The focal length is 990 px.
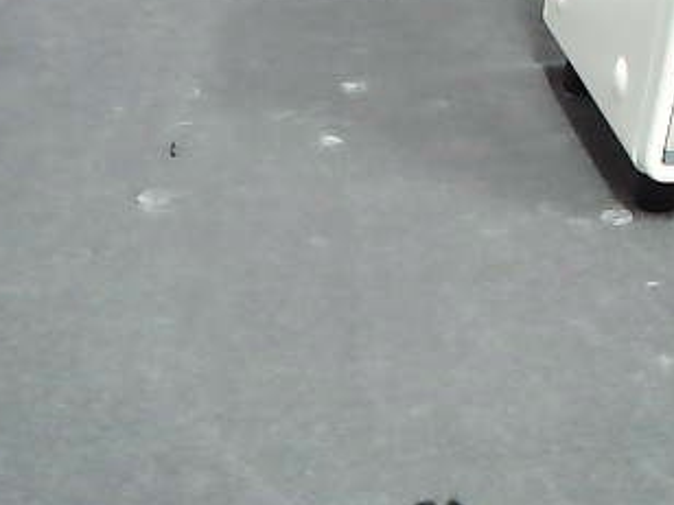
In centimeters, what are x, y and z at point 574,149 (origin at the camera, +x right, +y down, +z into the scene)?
(12.3, -5.3, 51.0)

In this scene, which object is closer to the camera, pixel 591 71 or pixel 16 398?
pixel 16 398

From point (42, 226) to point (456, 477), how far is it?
0.722 feet

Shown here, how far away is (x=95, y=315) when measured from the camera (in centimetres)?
37.6

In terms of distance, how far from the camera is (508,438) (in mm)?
317

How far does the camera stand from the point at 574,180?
1.574 feet

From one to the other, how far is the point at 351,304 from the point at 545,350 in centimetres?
7.8

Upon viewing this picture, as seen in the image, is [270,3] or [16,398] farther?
[270,3]

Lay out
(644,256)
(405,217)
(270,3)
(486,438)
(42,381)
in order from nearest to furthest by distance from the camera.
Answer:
(486,438)
(42,381)
(644,256)
(405,217)
(270,3)

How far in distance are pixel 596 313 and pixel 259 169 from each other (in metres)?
0.183

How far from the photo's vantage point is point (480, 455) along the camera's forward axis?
1.016 feet

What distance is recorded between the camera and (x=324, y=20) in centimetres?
67.4

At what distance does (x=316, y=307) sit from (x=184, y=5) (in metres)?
0.371

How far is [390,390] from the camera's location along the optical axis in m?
0.339

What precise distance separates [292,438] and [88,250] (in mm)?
144

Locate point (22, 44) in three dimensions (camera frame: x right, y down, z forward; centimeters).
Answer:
(-18.1, -12.0, 61.6)

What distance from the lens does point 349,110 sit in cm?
54.7

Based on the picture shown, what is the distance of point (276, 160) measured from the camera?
0.491 m

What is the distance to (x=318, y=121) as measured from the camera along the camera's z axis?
1.753 feet

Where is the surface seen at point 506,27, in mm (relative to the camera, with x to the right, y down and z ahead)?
(114, -151, 676)

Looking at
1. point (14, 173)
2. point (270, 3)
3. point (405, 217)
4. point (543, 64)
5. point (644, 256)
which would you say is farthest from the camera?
point (270, 3)

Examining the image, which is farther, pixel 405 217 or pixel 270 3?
pixel 270 3

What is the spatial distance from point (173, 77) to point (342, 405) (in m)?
0.305
